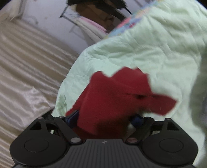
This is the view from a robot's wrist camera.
From this vantage point, how far off is the beige satin curtain at column 26, row 64, in centimetres? Answer in a sentence.

In this image, the depth of the beige satin curtain at column 26, row 64 is roughly 96.9 cm.

Estimate the distance that separates the beige satin curtain at column 26, row 64 and the pale green quilt at column 148, row 49. Report lengths in centimetres. Answer in a sentence.

A straight line from the beige satin curtain at column 26, row 64 to the pale green quilt at column 148, row 49 would be 142.2 cm long.

what is distance of the pale green quilt at column 148, row 49 to the camera
Report lengths in centimetres. Answer in a sentence.

The pale green quilt at column 148, row 49 lies at roughly 22.2 cm from the camera.

how about the point at column 170, row 93, is it farther than 8 cm from the camera

yes

Distance between the point at column 77, row 9 and the point at column 170, row 93 please
Report lengths in centimetres. Answer in a sentence.

The direct distance between the point at column 77, row 9 and the point at column 170, row 93 works out to 108.9 cm.

From the camera, how far is the point at column 157, row 53, in centimetres? Answer in a sentence.

The z-distance from the camera to the point at column 157, row 53 is 20.8 cm.

the depth at the point at column 77, row 9, in centimetres? Answer in a sentence.

The point at column 77, row 9 lies at roughly 72.1 cm from the camera.

Distance of the point at column 28, row 38 from the lens, in centimetres? Answer in a sentence.

The distance between the lens and the point at column 28, row 38 is 100.7 cm.

